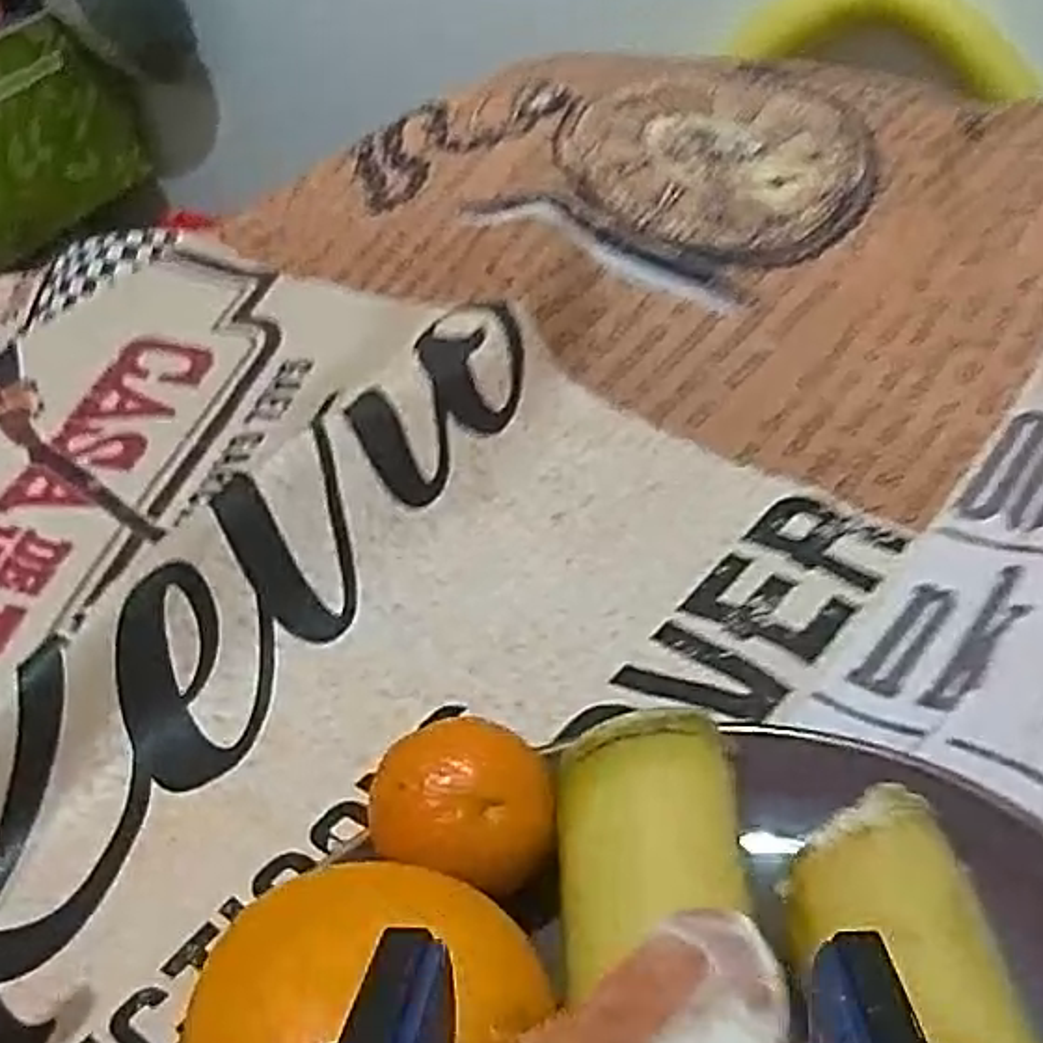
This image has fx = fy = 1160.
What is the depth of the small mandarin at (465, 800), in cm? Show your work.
True size ≈ 3.7 cm
Opposite edges: (377, 766), (556, 835)
Apparent size = √((556 − 377)² + (835 − 766)²) = 192 px
Depth = focal length × true size ÷ apparent size = 1160 × 3.7 ÷ 192 = 22.4 cm
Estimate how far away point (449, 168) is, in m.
0.423
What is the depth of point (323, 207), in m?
0.432
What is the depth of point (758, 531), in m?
0.318
